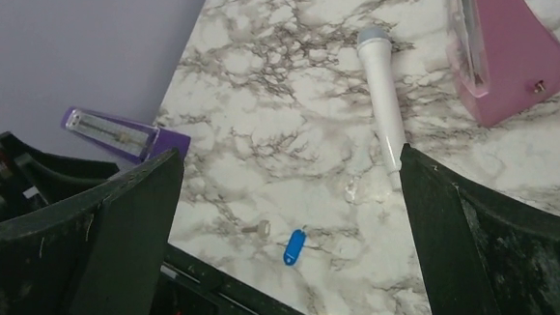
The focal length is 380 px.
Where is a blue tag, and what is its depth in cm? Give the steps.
Location: (297, 238)
Endpoints: (286, 265), (301, 230)
Size in the image = sqrt((301 - 286)^2 + (265 - 230)^2) = 38 px
True size: about 4.9 cm
Depth = focal length * true size / size in the image = 380 * 4.9 / 38 = 49.0 cm
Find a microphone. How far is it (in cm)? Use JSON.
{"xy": [373, 40], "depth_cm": 51.8}
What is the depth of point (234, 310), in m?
0.529
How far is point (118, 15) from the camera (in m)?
0.786
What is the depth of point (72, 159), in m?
0.432
